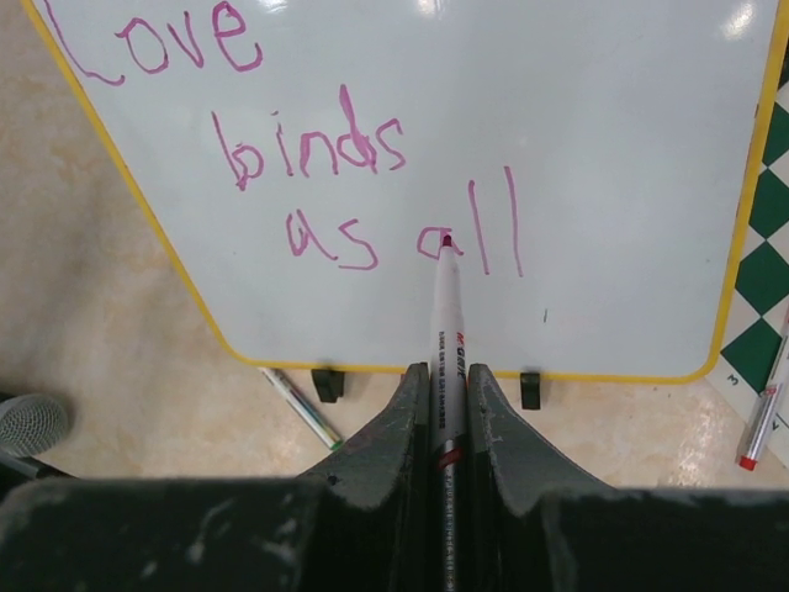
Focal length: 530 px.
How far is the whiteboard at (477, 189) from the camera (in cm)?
29.8
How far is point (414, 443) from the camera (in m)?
0.088
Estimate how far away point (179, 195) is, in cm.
31.9
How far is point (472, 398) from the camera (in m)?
0.109
